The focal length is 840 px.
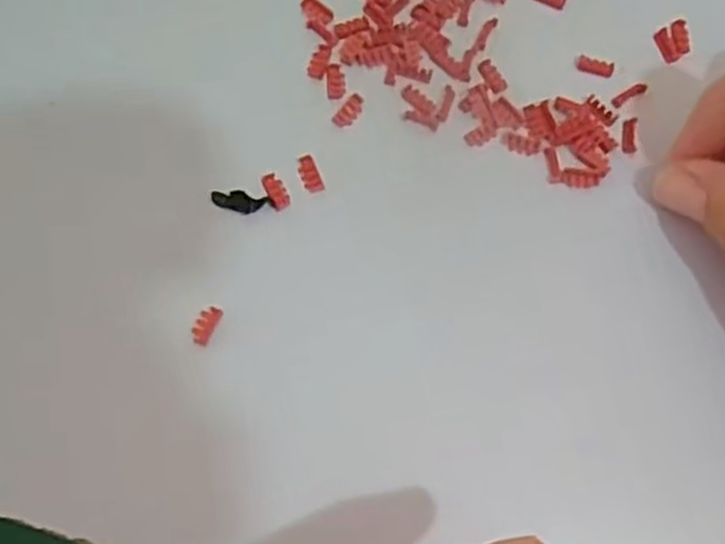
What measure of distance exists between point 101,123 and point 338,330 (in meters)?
0.095

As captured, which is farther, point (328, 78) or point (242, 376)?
point (328, 78)

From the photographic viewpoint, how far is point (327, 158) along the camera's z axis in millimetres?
244

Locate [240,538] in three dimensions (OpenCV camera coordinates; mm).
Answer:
(-31, 68, 216)

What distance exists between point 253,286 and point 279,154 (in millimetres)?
40

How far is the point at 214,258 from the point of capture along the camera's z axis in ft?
0.760

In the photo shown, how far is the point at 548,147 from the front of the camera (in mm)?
249

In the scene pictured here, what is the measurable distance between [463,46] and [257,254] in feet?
0.296

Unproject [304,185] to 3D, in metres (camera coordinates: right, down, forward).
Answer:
(-0.017, -0.025, 0.241)

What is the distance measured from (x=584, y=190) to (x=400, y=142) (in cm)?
5.5

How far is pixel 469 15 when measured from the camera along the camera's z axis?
25.9 cm

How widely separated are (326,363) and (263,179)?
55 mm

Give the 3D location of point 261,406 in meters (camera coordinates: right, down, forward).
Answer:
(-0.027, 0.036, 0.226)

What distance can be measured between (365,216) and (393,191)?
11 mm

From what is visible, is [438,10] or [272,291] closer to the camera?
[272,291]

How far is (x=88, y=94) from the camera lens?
0.254 metres

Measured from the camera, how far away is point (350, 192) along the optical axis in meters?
0.243

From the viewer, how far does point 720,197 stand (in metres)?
0.225

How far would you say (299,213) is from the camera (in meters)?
0.240

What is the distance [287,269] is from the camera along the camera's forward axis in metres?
0.235
